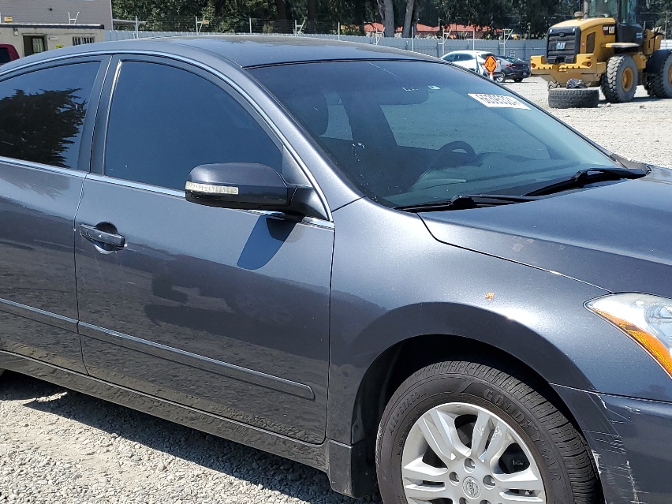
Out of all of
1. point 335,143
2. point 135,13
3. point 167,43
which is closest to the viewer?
point 335,143

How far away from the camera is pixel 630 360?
255 centimetres

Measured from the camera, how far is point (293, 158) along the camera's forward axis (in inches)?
135

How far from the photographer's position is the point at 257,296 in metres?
3.36

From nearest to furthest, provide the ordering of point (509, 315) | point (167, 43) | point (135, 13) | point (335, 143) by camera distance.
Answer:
point (509, 315)
point (335, 143)
point (167, 43)
point (135, 13)

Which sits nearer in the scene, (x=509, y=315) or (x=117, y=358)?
(x=509, y=315)

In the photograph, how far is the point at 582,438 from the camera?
2661 mm

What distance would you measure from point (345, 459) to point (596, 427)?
3.13ft

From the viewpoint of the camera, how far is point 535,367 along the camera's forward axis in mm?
2677

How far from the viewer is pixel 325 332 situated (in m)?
3.19

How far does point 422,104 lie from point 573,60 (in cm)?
2643

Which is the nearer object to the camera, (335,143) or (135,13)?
(335,143)

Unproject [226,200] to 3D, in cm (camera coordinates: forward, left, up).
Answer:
(327, 35, 16)

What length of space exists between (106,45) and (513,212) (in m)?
2.11

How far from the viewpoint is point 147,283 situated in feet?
12.2

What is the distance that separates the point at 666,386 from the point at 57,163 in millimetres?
2780

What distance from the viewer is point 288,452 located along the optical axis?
3.43 metres

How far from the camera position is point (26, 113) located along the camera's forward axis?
456 cm

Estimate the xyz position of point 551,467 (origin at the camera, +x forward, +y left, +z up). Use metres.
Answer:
(2.67, -0.60, -0.60)

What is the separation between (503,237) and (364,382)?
2.12 feet

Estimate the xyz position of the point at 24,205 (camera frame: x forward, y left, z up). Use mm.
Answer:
(4264, 1290, 188)

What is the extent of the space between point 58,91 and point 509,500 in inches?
109

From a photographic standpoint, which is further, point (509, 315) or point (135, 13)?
point (135, 13)
